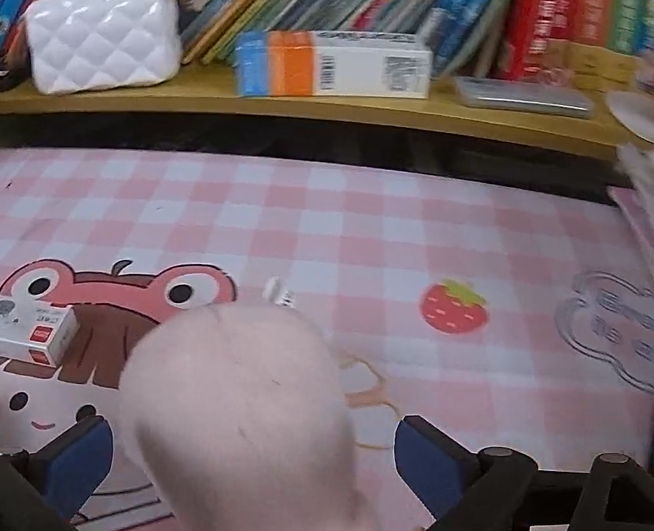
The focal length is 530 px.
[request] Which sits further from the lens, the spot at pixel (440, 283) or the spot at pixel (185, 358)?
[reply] spot at pixel (440, 283)
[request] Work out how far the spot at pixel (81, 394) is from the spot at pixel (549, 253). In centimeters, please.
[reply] 28.7
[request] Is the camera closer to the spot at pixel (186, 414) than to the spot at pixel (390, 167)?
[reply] yep
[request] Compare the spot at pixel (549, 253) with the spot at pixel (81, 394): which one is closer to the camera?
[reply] spot at pixel (81, 394)
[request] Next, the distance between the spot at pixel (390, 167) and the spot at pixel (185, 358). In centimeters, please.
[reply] 30.6
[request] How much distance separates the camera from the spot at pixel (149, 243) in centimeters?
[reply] 31.0
